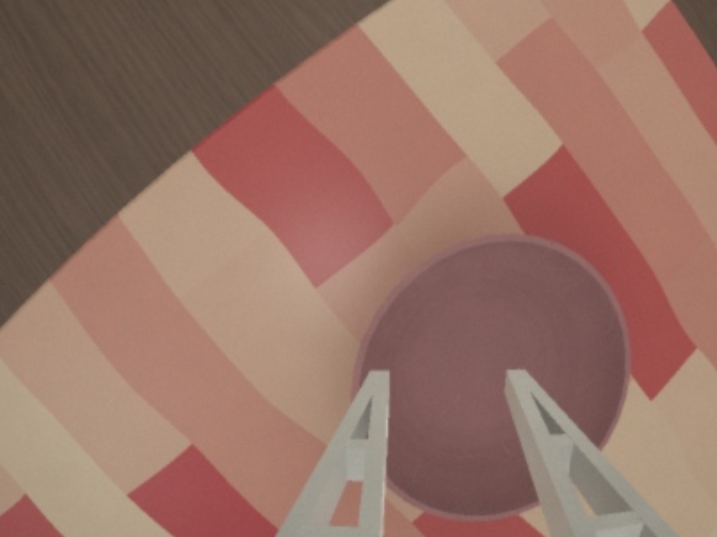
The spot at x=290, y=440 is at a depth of 247 mm.
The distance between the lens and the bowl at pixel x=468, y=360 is 252 mm.
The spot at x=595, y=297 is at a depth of 229 mm.
